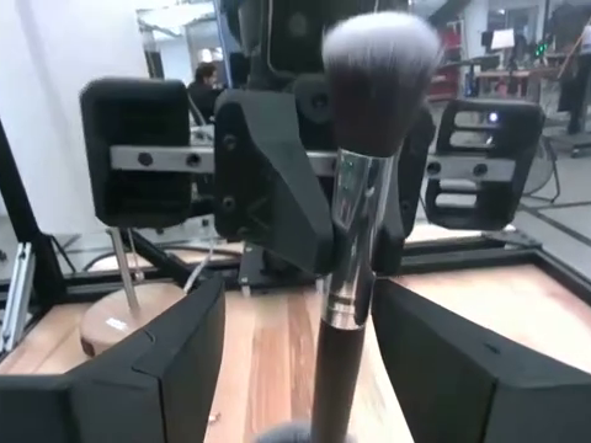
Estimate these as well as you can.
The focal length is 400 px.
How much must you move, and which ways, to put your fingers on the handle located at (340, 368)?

1.2 centimeters to the right, then 2.1 centimeters down, then 0.6 centimeters back.

